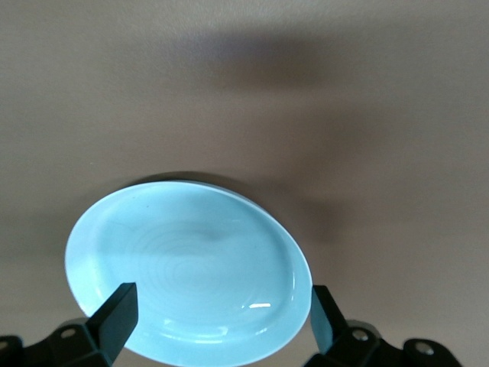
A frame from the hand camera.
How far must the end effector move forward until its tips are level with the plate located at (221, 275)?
6.9cm
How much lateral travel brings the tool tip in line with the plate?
0.8cm to the left
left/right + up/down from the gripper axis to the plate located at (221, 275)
0.8cm to the left / 2.1cm down
